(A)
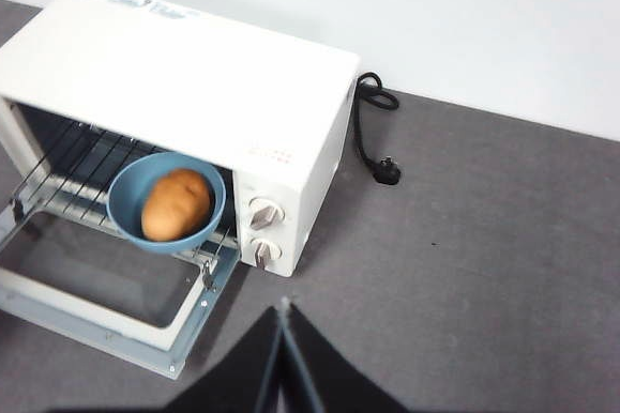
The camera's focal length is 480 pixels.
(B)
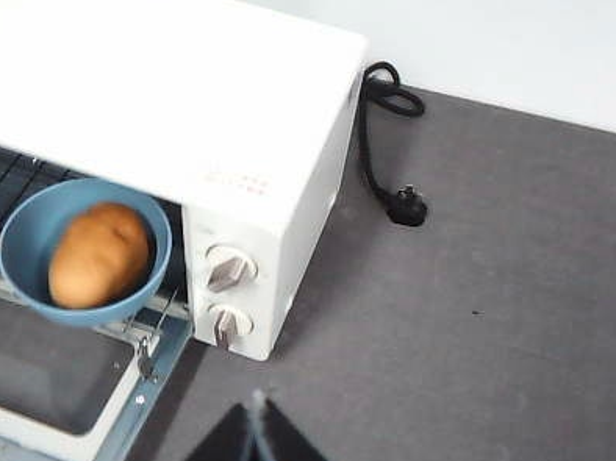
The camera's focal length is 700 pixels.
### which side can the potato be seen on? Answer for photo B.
left

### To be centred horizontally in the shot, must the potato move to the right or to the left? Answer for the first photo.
right

